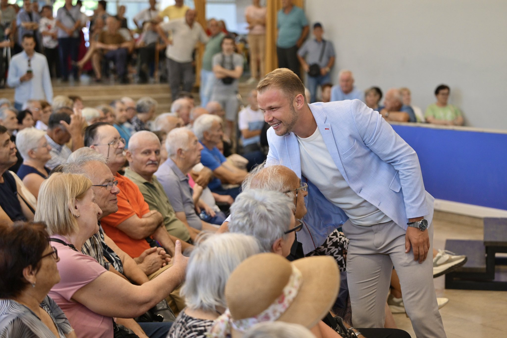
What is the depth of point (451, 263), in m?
3.826
